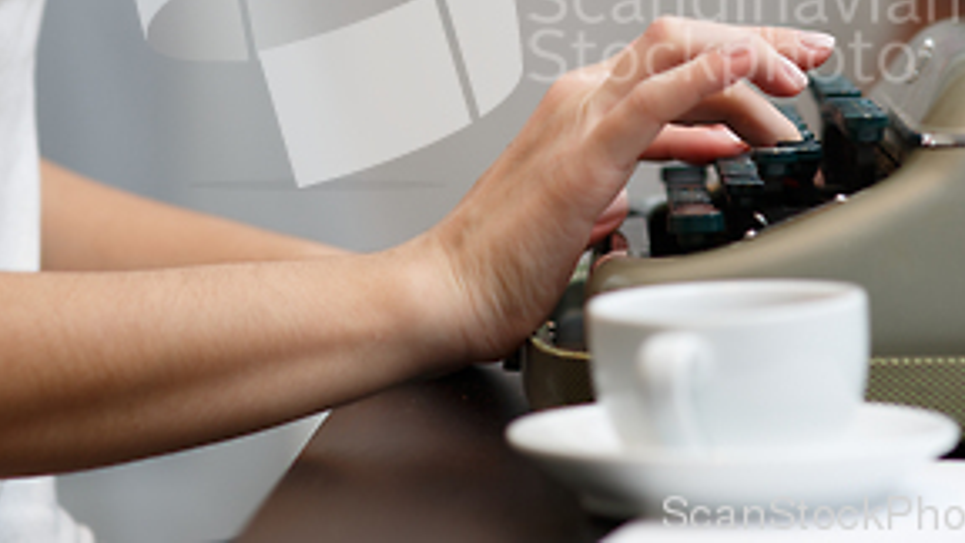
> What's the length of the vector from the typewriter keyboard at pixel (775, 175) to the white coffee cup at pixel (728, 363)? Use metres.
0.226
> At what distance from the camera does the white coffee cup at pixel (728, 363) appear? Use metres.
0.618
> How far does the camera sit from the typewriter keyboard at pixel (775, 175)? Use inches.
33.0
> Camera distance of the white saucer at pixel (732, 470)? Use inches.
24.1
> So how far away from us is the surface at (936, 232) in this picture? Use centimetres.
74.8
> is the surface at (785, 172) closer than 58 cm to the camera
No.
